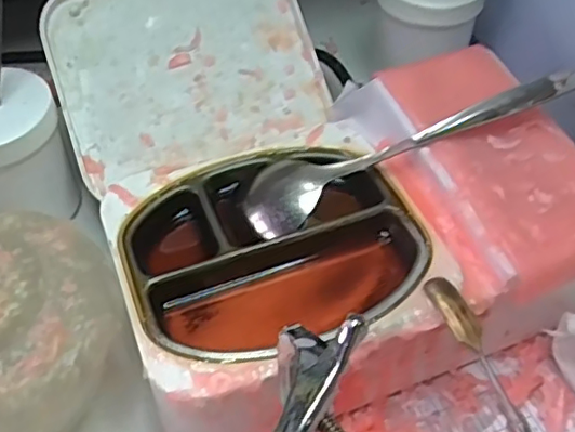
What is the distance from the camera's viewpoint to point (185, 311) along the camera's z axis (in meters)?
0.243

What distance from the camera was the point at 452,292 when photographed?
229 mm

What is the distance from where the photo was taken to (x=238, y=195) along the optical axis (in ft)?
0.886

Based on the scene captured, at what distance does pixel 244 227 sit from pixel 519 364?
0.125 metres

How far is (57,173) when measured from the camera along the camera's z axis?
297 mm

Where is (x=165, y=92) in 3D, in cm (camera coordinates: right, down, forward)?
(-5.8, -5.8, 30.3)

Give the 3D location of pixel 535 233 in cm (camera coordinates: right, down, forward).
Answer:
(8.9, 0.6, 23.5)

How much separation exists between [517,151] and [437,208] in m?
0.039

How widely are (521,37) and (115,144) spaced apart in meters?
0.208

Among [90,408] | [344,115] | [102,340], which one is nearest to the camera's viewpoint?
[102,340]

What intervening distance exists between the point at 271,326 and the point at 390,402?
2.36 inches

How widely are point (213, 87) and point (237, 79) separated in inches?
0.49

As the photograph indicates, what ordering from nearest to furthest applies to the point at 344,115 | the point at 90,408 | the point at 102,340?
the point at 102,340
the point at 90,408
the point at 344,115

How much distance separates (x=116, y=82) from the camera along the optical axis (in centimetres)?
29.8

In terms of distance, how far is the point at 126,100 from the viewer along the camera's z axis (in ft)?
0.979

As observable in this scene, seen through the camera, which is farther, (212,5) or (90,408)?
(212,5)

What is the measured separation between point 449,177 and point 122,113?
150 mm

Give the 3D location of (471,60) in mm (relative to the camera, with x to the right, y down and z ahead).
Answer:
(82, -70, 291)

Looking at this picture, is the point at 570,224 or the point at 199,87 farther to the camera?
the point at 199,87

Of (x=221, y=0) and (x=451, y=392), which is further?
(x=221, y=0)

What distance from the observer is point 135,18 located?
11.97 inches

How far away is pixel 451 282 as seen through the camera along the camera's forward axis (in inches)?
9.12

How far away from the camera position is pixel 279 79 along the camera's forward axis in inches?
12.43
